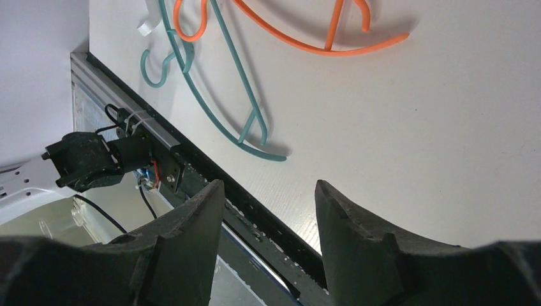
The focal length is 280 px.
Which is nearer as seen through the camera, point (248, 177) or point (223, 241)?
point (248, 177)

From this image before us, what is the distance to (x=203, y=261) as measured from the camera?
0.103m

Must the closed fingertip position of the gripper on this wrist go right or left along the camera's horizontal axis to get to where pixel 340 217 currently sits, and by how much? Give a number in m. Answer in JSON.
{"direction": "right", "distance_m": 0.025}

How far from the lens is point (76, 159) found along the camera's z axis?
1.322 feet

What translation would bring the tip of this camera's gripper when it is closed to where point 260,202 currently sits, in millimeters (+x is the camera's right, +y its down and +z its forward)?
(-16, 54, 246)

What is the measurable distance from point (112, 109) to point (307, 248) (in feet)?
1.484

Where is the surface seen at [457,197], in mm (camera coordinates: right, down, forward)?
(167, 40, 247)

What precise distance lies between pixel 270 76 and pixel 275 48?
3.2 cm

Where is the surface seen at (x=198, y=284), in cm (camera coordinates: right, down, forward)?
(-2.7, 4.7, 9.8)

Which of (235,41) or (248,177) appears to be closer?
(235,41)

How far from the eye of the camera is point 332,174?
1.032 feet

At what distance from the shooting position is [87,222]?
0.877 meters

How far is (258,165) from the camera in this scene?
0.377m

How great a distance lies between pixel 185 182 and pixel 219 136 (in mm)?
131

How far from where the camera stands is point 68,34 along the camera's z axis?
585 mm

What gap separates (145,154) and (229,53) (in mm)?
262

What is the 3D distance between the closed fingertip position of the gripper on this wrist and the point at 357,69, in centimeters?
17.4

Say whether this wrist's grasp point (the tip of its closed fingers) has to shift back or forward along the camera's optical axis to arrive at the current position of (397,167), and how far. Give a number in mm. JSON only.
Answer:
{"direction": "forward", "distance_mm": 121}

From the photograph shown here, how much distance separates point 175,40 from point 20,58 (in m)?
0.399

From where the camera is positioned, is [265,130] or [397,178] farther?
[265,130]

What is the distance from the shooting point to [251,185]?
1.303 ft

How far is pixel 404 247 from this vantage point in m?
0.063

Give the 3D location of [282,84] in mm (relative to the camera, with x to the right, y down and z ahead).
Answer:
(12, -80, 319)

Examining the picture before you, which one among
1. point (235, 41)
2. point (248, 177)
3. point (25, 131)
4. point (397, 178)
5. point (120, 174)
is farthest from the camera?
point (25, 131)

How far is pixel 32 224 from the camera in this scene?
835 millimetres

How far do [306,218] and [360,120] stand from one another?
14.6 centimetres

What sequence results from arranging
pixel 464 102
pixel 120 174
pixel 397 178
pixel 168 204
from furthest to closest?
pixel 168 204
pixel 120 174
pixel 397 178
pixel 464 102
